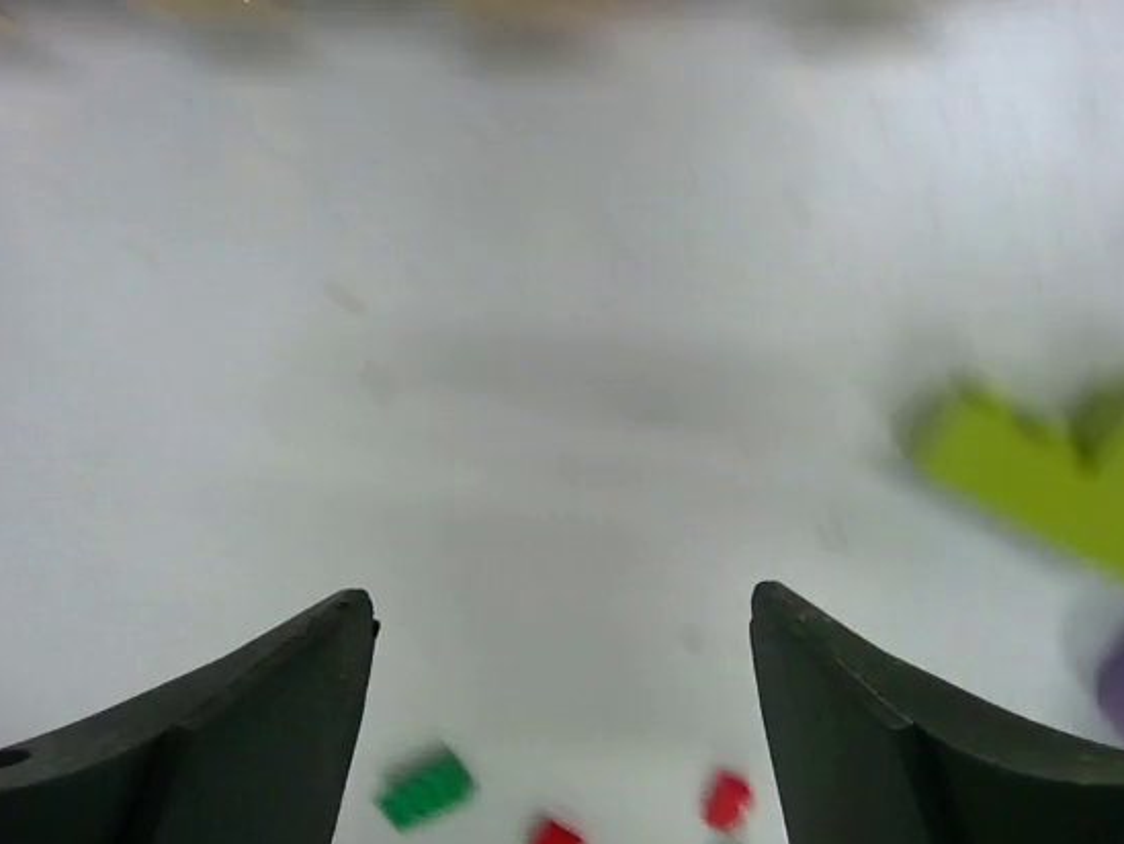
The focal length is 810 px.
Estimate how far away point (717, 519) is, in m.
0.23
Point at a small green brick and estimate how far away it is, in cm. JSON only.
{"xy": [437, 787], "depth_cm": 26.7}
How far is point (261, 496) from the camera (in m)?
0.26
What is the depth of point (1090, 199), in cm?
18.7
